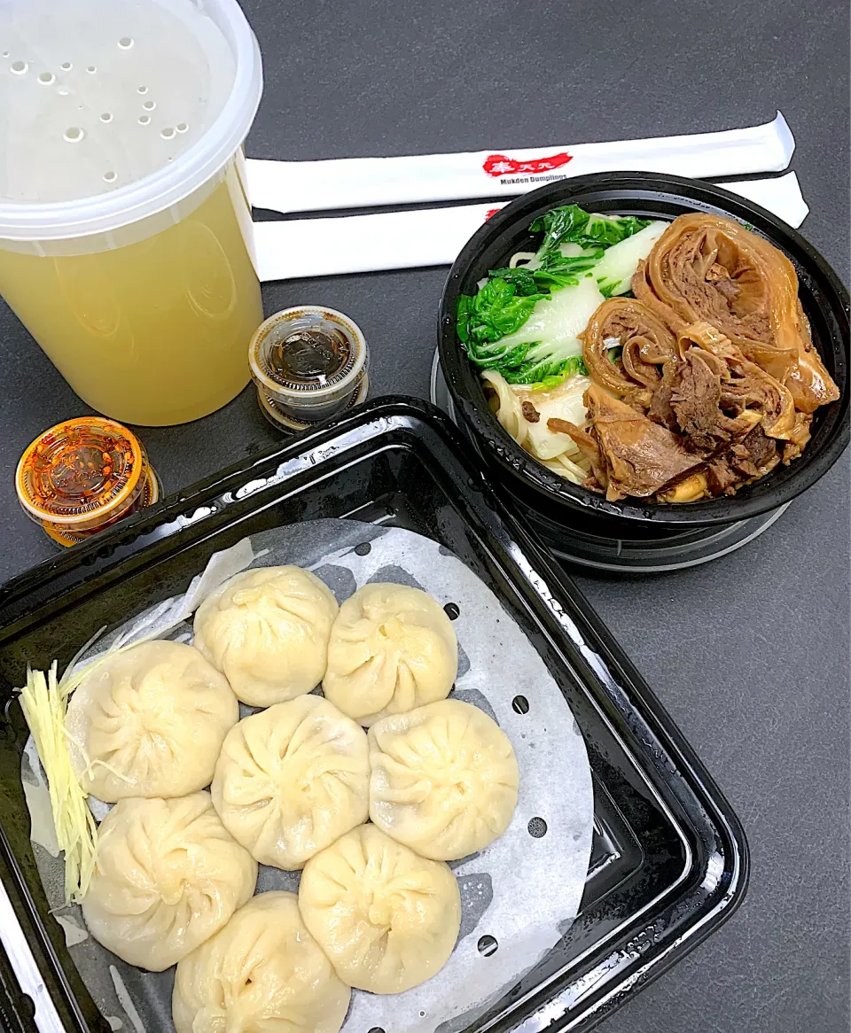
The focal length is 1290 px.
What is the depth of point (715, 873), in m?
0.471
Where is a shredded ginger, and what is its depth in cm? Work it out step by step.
Position in the image: (62, 777)
Edge pixels: (39, 671), (85, 895)
Size in pixels = sqrt((85 - 39)**2 + (895 - 671)**2) = 229 px
True size ~ 8.8 cm
Distance from the camera = focal length * true size / size in pixels = 1290 * 8.8 / 229 = 49.6 cm
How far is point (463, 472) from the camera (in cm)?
52.2
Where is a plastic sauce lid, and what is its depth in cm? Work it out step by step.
Position in the image: (81, 475)
Edge pixels: (19, 499), (144, 452)
Size in pixels = sqrt((144 - 19)**2 + (499 - 452)**2) = 134 px
True size ~ 5.4 cm
Distance from the camera = focal length * true size / size in pixels = 1290 * 5.4 / 134 = 52.0 cm
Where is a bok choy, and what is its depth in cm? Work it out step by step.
Position in the image: (552, 296)
Edge pixels: (480, 366), (631, 217)
Size in pixels = sqrt((631 - 480)**2 + (366 - 217)**2) = 212 px
True size ~ 9.0 cm
Distance from the camera = focal length * true size / size in pixels = 1290 * 9.0 / 212 = 54.8 cm
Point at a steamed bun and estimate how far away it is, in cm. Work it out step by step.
Position in the image: (166, 879)
Edge pixels: (112, 951), (213, 811)
Size in pixels = sqrt((213 - 112)**2 + (951 - 811)**2) = 173 px
True size ~ 6.6 cm
Distance from the camera = focal length * true size / size in pixels = 1290 * 6.6 / 173 = 49.2 cm
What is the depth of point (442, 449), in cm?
52.5
